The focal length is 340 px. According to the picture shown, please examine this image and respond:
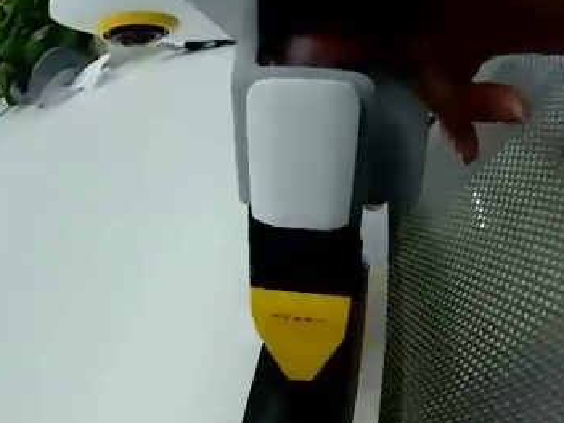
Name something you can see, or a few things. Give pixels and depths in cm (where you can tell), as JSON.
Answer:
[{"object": "green plant", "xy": [16, 32]}, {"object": "white table", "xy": [40, 344], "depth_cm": 13.9}]

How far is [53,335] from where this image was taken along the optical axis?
0.472 ft

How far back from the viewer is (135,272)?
0.17 meters

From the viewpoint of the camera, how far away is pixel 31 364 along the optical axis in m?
0.13

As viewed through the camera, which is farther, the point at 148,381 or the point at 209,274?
the point at 209,274

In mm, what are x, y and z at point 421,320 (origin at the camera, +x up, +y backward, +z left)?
(-47, -138, -64)

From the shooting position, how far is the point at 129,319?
0.15m

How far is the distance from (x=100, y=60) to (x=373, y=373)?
54.1cm

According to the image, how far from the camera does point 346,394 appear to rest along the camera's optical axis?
4.53 inches

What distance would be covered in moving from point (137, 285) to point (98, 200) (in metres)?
0.10

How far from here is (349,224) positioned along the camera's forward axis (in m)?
0.07

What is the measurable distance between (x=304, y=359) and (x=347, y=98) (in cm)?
7.2

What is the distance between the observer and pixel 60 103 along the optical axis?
0.42 m

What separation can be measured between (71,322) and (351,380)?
14.6cm

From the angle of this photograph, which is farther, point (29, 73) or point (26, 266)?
point (29, 73)

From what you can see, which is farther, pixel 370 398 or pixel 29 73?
pixel 29 73

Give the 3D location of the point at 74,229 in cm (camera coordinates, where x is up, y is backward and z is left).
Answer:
(-0.5, -20.5, 14.3)

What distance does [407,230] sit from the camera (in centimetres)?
18.0
